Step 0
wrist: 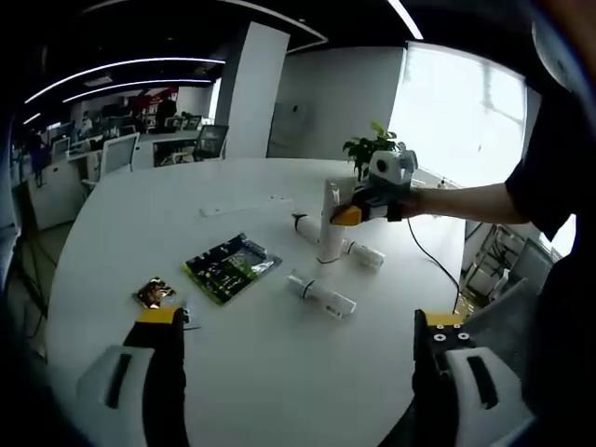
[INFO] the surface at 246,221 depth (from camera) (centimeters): 48.2
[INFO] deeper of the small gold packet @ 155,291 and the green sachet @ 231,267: green sachet
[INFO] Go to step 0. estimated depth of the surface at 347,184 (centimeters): 28.8
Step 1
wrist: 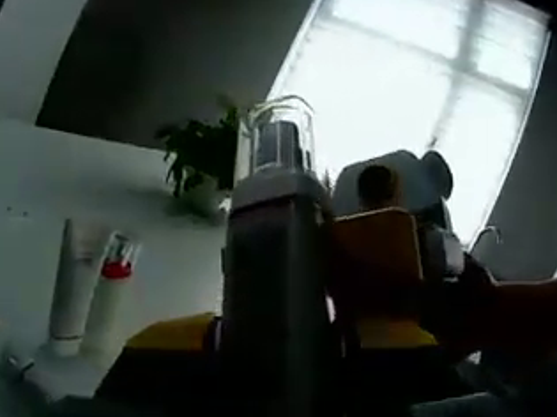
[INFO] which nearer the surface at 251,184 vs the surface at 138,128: surface at 251,184
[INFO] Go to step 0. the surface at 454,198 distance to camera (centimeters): 31.9
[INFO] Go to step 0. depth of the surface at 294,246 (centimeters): 42.9
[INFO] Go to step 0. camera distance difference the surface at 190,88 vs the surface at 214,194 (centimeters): 335.6
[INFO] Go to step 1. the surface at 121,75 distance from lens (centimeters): 304.8
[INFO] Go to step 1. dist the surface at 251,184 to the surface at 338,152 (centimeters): 252.2
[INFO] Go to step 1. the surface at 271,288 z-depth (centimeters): 9.9
